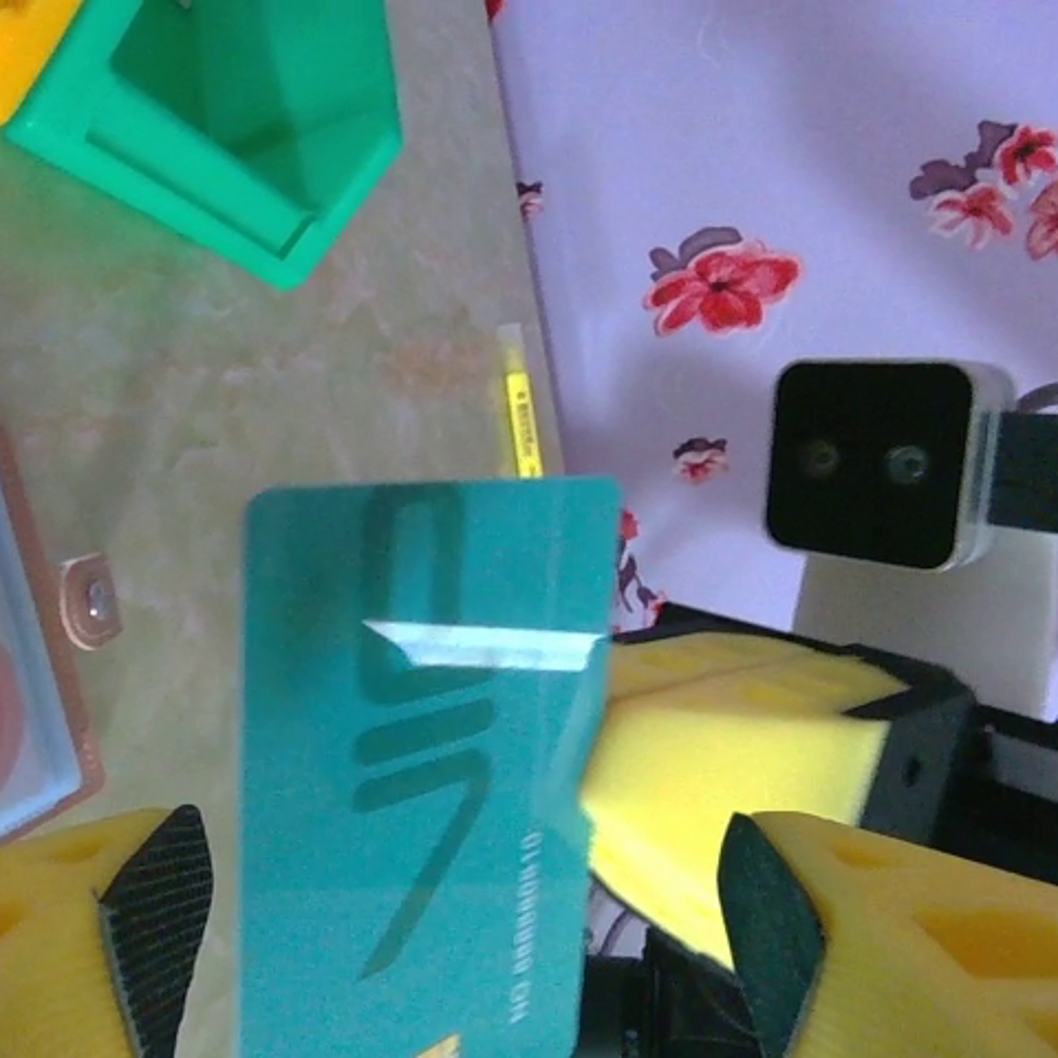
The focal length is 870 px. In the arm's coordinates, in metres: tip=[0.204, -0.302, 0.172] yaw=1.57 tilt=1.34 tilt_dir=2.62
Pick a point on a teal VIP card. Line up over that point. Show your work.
Teal VIP card: at (428, 618)
Where the gripper would land: (429, 801)
Gap right in the image ~ -0.011 m
Gap up in the image ~ 0.017 m
Image right, in the arm's axes = (cos(yaw), sin(yaw)) = (cos(1.57), sin(1.57)) = (0.001, 1.000)
Image up, in the arm's axes = (-sin(yaw), cos(yaw)) = (-1.000, 0.001)
Move = gap right * image right + gap up * image up = -0.011 * (0.001, 1.000) + 0.017 * (-1.000, 0.001) = (-0.017, -0.011) m
Goal = tip + move = (0.204, -0.302) + (-0.017, -0.011) = (0.187, -0.313) m
Distance to move = sqrt((-0.017)**2 + (-0.011)**2) = 0.02025 m
Lined up before the move (within 0.02 m)? 0.02025 >= 0.02, so no
